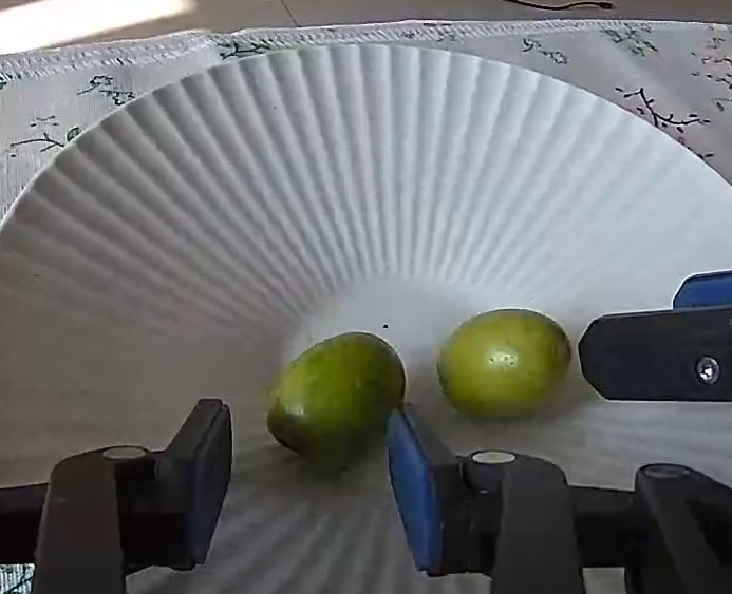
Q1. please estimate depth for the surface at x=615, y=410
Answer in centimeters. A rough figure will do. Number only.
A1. 19

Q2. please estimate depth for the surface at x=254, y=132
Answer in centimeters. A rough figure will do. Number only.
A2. 23

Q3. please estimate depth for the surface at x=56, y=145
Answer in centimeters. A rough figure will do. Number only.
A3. 25

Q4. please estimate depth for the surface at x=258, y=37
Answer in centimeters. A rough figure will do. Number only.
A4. 32

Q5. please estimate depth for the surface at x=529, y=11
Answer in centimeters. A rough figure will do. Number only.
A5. 107

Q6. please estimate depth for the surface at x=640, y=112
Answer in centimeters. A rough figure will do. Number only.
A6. 33

